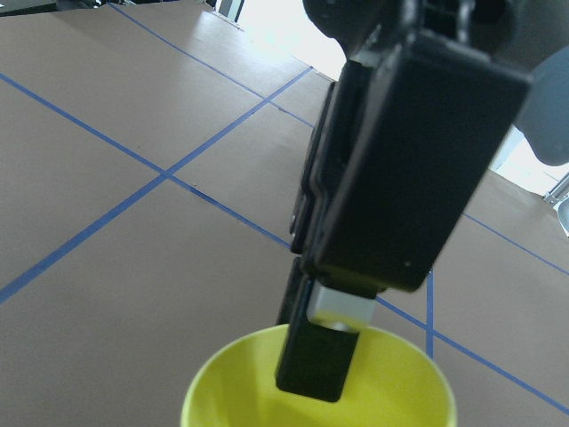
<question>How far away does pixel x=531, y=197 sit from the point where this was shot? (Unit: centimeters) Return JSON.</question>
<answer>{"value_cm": 116.7}</answer>
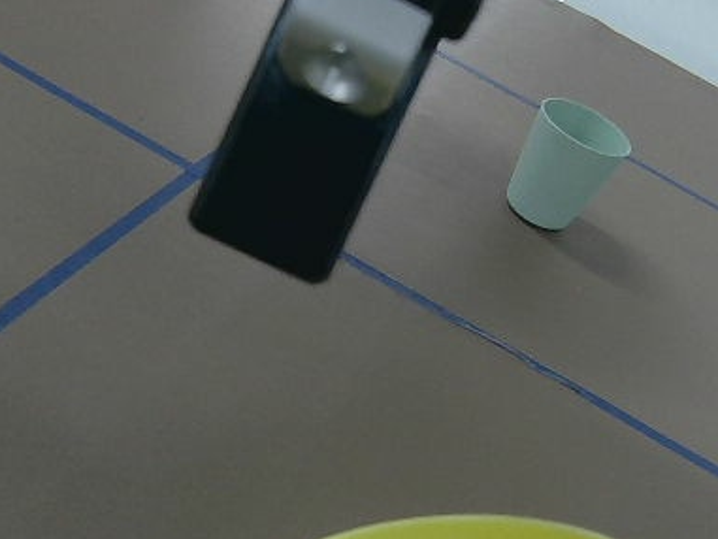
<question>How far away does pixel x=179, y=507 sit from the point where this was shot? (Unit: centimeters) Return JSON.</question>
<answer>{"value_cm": 38.7}</answer>
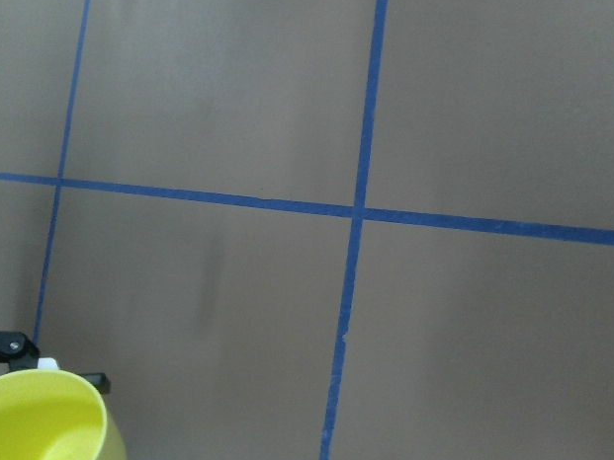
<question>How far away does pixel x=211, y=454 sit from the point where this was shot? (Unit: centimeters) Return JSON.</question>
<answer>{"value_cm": 42.4}</answer>
